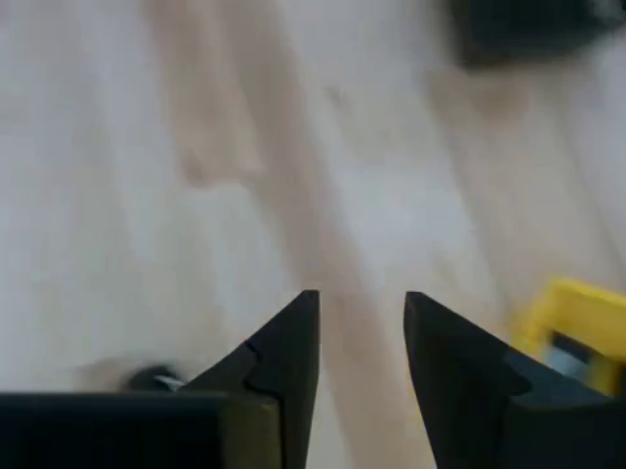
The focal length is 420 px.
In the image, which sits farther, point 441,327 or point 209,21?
point 209,21

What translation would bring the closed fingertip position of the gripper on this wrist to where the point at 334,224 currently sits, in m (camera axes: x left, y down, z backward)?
(0.000, -0.025, -0.139)

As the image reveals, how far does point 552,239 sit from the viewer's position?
24.5 cm

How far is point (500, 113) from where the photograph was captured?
10.12 inches

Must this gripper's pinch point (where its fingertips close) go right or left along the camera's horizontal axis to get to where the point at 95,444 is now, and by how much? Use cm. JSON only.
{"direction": "left", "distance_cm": 3.2}

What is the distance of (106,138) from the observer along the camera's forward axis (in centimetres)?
25.7

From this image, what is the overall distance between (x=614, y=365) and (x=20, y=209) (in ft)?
1.15

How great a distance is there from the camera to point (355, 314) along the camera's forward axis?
240 mm

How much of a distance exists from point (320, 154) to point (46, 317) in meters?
0.18

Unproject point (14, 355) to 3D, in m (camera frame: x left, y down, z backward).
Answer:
(0.167, 0.067, -0.238)

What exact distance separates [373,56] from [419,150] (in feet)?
0.22

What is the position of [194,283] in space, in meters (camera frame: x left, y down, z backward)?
(0.067, 0.028, -0.244)

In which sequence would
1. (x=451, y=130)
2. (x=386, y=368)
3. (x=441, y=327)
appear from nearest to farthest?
(x=441, y=327) → (x=386, y=368) → (x=451, y=130)

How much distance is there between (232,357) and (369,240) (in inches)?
7.21

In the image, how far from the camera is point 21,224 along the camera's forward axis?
250 millimetres

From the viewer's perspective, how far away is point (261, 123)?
258mm

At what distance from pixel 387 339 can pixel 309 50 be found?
18.2 centimetres

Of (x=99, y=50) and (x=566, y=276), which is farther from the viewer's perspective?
(x=99, y=50)

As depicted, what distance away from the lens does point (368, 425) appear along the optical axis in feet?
0.76

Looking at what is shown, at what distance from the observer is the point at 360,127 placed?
0.26m

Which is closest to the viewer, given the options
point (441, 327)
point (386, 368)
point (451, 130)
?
point (441, 327)

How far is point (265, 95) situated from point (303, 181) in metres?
0.06

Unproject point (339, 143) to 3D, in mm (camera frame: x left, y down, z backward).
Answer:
(-16, -55, -255)

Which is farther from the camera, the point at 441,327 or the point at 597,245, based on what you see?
the point at 597,245

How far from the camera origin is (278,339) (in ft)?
0.25

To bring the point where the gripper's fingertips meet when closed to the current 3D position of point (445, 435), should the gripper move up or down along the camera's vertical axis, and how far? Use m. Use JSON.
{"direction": "down", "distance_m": 0.018}

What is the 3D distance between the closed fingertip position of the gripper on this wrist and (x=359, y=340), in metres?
0.14
